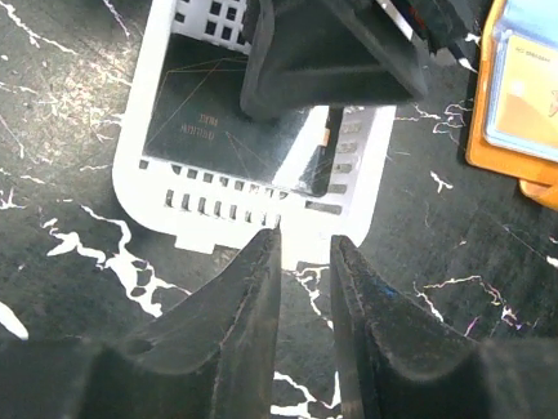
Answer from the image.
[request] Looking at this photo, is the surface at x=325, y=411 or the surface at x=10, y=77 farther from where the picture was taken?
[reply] surface at x=325, y=411
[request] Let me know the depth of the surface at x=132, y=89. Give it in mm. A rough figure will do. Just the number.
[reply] 232
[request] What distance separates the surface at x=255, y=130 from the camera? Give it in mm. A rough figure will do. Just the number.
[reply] 256
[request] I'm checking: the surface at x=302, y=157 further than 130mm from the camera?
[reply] yes
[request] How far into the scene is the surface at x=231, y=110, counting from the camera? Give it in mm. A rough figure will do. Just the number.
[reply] 251
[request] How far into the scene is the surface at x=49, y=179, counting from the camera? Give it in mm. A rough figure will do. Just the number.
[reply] 235
